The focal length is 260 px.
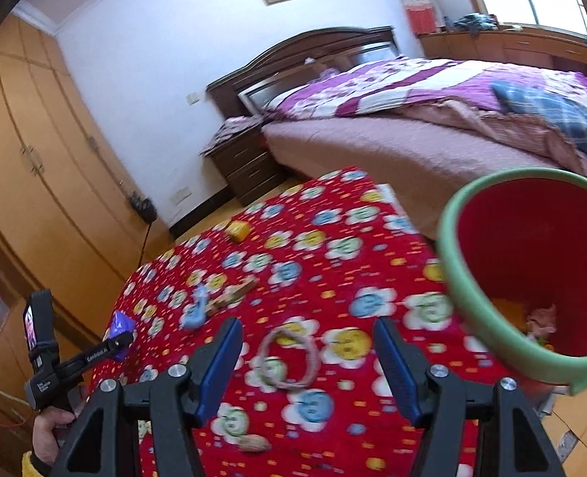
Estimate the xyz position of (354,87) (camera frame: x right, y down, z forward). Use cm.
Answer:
(39.9, -103.7, 148.8)

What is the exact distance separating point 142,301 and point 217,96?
6.299 feet

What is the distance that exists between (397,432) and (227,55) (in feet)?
7.771

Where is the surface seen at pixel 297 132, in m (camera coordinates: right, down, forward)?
(0.015, -0.572, 1.300)

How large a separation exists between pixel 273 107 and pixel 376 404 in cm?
183.9

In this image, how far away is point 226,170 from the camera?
1.782 m

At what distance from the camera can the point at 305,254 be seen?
11.95 inches

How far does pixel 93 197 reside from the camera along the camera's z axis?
3.330ft

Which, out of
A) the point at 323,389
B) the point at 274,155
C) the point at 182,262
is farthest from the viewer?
the point at 274,155

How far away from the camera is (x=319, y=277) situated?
0.264 metres

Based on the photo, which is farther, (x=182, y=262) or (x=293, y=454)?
(x=182, y=262)

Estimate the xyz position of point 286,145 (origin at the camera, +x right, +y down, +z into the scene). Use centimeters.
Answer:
(-4.4, -56.0, 147.2)

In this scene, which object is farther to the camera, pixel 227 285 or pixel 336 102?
pixel 336 102

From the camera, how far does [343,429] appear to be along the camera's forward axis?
0.137 meters

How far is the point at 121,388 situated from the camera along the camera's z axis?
0.061 meters

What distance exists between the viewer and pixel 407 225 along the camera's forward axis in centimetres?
26.7

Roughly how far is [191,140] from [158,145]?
0.289 m

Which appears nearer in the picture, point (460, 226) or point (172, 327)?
point (460, 226)

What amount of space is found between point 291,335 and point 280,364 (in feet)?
0.094

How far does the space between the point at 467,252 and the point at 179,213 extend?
86.79 inches

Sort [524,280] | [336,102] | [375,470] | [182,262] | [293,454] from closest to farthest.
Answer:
[375,470] → [293,454] → [524,280] → [182,262] → [336,102]

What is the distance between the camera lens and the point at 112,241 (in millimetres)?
1017

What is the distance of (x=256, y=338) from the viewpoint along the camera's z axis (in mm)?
236
